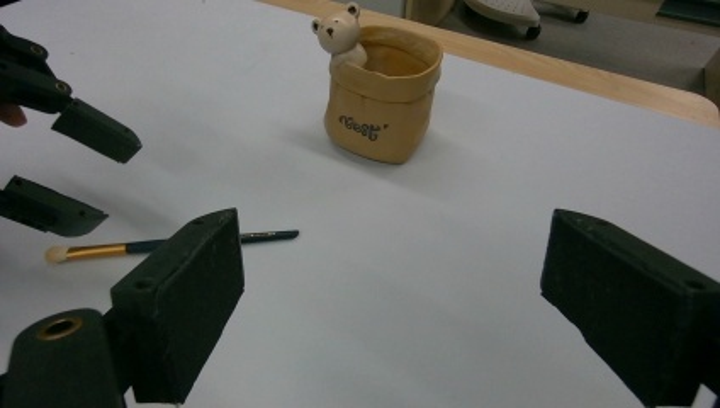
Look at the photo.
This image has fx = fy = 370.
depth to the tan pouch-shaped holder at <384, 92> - 24 cm
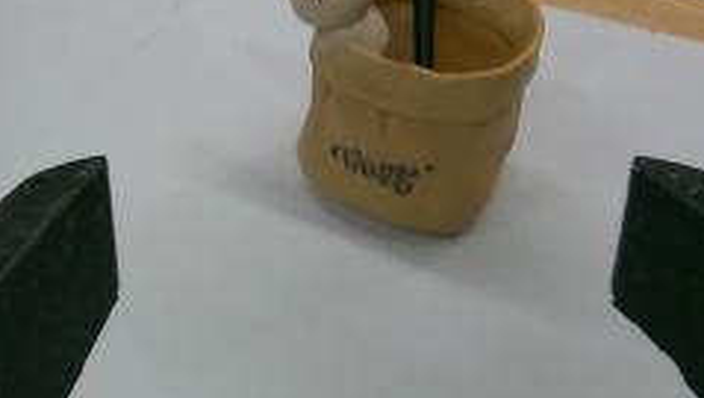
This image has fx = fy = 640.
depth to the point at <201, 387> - 20 cm
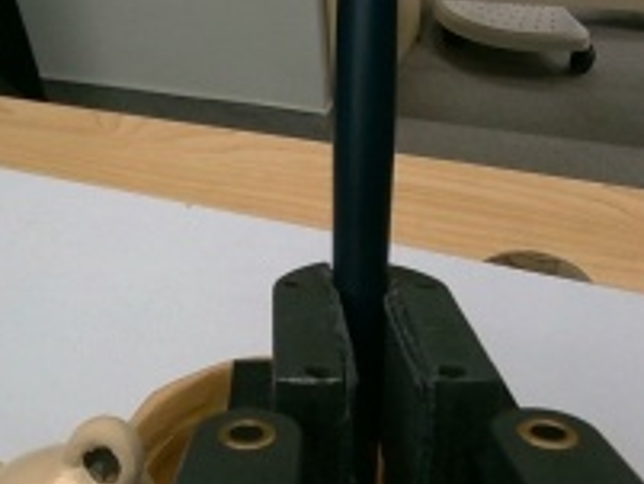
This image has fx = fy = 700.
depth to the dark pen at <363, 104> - 9 cm
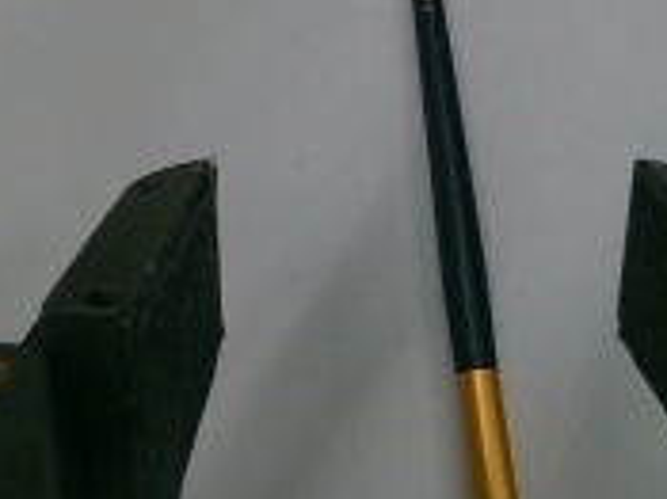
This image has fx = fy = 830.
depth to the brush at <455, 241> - 15 cm
